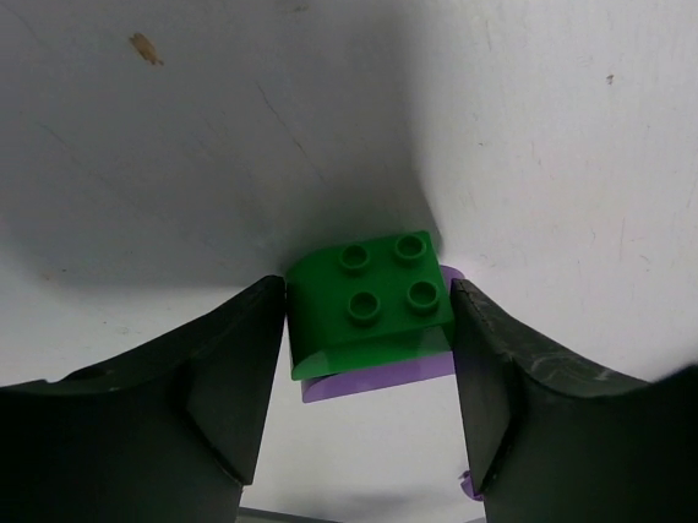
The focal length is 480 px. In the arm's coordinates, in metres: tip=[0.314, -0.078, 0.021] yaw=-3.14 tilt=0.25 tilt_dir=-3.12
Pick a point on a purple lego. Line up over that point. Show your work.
Purple lego: pixel (367, 380)
Where the gripper would land: (365, 287)
Gap right in the picture ≈ -0.005 m
Gap up in the picture ≈ -0.018 m
Picture right, in the arm's axes = (cos(yaw), sin(yaw)) = (cos(-3.14), sin(-3.14)) = (-1.000, -0.002)
Picture up, in the arm's axes = (-sin(yaw), cos(yaw)) = (0.002, -1.000)
Move = gap right · picture right + gap up · picture up = -0.005 · (-1.000, -0.002) + (-0.018) · (0.002, -1.000) = (0.005, 0.018) m
Target = tip + move = (0.314, -0.078) + (0.005, 0.018) = (0.319, -0.060) m
Length of the move = √(0.005² + 0.018²) = 0.019 m
Already lined up (within 0.02 m)? 0.019 < 0.02, so yes
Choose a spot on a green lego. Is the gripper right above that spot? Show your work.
Green lego: pixel (367, 303)
Where the gripper would land: (365, 287)
Gap right in the picture ≈ -0.002 m
Gap up in the picture ≈ 0.013 m, after correcting for the viewing angle (in raw pixels, the point is below the landing spot)
Picture right, in the arm's axes = (cos(yaw), sin(yaw)) = (cos(-3.14), sin(-3.14)) = (-1.000, -0.002)
Picture up, in the arm's axes = (-sin(yaw), cos(yaw)) = (0.002, -1.000)
Move = gap right · picture right + gap up · picture up = -0.002 · (-1.000, -0.002) + 0.013 · (0.002, -1.000) = (0.002, -0.013) m
Target = tip + move = (0.314, -0.078) + (0.002, -0.013) = (0.316, -0.091) m
Length of the move = √(0.002² + (-0.013)²) = 0.013 m
Lined up (within 0.02 m)? 0.013 < 0.02, so yes
